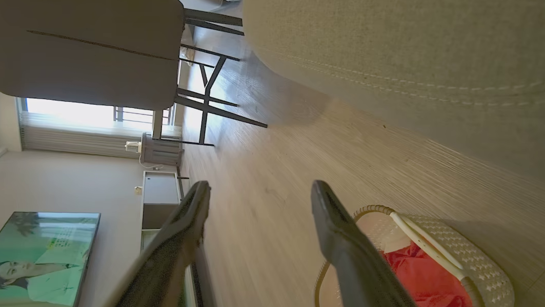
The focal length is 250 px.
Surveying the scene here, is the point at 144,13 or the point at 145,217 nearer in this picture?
the point at 144,13

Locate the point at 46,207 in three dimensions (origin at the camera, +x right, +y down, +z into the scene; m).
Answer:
(-2.465, 0.590, 2.608)

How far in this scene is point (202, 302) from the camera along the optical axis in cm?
202.7

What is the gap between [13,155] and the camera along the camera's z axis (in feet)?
10.433

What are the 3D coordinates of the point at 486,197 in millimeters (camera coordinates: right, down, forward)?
(327, 67, 401)

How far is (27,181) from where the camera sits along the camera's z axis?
2854 mm

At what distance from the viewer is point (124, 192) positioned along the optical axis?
10.285ft

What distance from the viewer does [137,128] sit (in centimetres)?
378.0

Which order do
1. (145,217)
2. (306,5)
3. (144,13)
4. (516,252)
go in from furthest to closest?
1. (145,217)
2. (144,13)
3. (516,252)
4. (306,5)

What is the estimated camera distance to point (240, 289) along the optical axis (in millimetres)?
1314

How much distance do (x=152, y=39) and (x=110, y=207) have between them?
8.845 ft

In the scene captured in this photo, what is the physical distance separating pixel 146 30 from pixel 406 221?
0.905 metres

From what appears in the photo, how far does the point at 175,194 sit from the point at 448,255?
2.597 meters

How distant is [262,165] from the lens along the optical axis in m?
1.172

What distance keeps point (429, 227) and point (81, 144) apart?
4.305 metres

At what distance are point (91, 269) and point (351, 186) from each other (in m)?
2.522

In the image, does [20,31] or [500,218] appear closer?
[500,218]

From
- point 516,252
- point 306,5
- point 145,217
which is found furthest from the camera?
point 145,217

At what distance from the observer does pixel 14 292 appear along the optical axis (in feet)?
5.653

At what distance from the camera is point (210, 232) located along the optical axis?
196.0 centimetres

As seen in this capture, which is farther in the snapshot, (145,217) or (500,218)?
(145,217)

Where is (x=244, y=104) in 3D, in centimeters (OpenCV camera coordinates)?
(-15.9, -27.8, 144.0)

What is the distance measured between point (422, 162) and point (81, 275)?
2.593 meters
